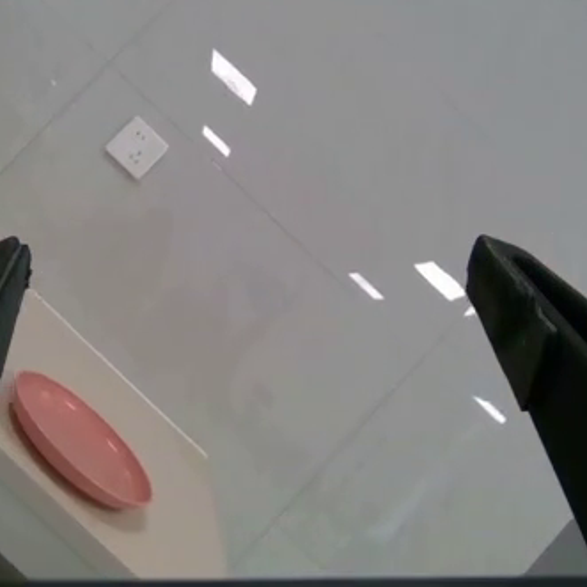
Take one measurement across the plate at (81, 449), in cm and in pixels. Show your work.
Actual size ≈ 16.5 cm
Opposite edges: (11, 385), (145, 507)
Apparent size = √((145 − 11)² + (507 − 385)²) = 181 px
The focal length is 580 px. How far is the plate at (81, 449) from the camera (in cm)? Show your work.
Depth = focal length × actual size ÷ apparent size = 580 × 16.5 ÷ 181 = 52.9 cm
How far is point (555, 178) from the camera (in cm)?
109.2
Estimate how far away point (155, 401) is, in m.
1.06
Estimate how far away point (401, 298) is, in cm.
107.8
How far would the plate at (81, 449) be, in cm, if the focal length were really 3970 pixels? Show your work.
Depth = focal length × actual size ÷ apparent size = 3970 × 16.5 ÷ 181 = 361.9 cm
